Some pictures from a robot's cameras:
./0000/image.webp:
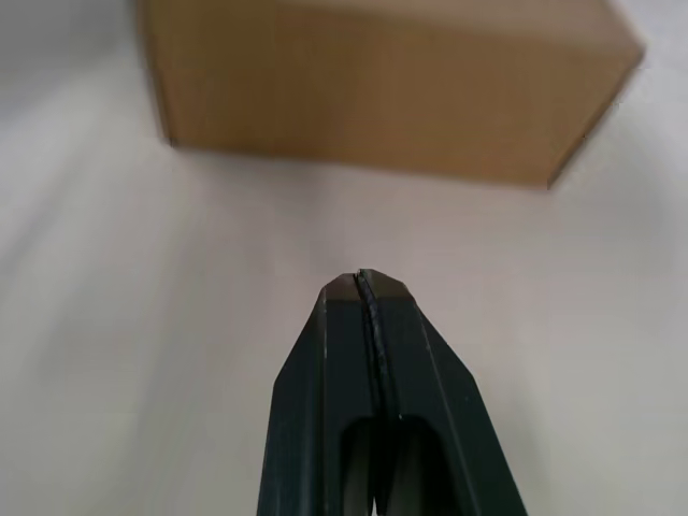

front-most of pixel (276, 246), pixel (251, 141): pixel (276, 246)
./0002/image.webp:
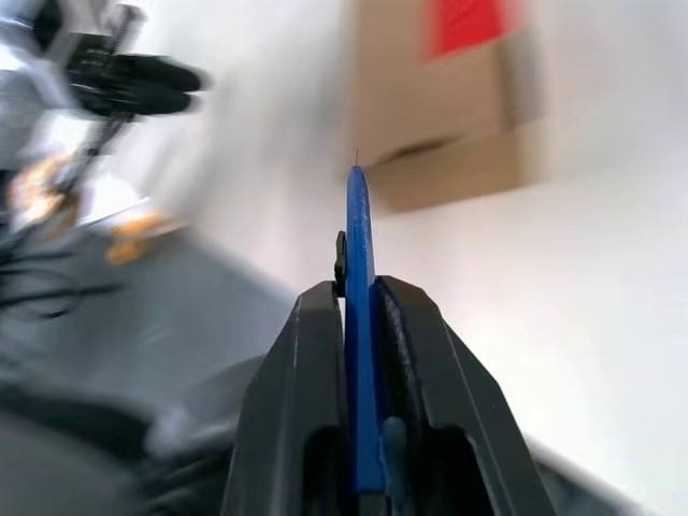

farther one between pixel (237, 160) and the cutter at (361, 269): pixel (237, 160)
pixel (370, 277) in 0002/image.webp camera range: 0.092 meters
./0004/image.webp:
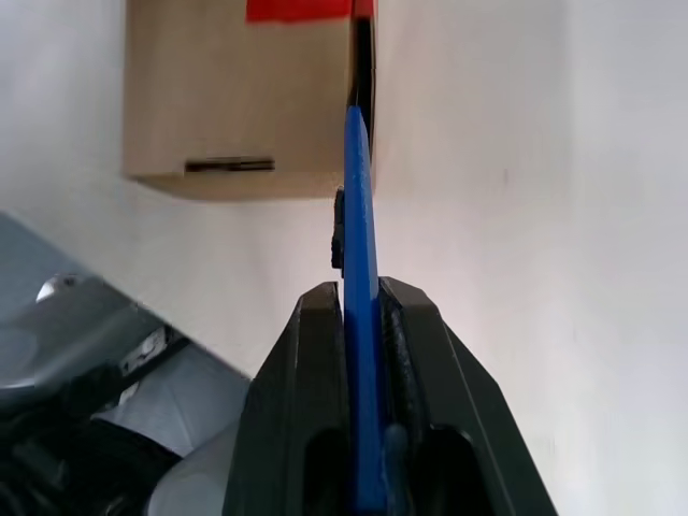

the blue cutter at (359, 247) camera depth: 0.087 meters
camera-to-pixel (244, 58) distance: 0.156 meters
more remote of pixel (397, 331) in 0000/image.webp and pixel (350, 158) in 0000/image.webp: pixel (350, 158) in 0000/image.webp
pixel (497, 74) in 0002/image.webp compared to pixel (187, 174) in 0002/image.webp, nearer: pixel (497, 74) in 0002/image.webp
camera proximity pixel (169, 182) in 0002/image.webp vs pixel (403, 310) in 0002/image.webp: pixel (403, 310) in 0002/image.webp
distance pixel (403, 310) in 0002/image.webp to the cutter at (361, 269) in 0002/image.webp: 0.020 meters
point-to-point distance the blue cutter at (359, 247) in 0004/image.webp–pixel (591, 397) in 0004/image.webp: 0.157 meters
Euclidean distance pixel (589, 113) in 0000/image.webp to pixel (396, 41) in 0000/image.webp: 0.078 meters
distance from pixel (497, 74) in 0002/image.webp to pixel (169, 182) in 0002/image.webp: 0.327 meters
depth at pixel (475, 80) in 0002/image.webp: 0.199 meters
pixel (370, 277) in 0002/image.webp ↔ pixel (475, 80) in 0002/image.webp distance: 0.151 meters
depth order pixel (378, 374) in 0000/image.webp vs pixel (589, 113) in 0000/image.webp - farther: pixel (589, 113) in 0000/image.webp
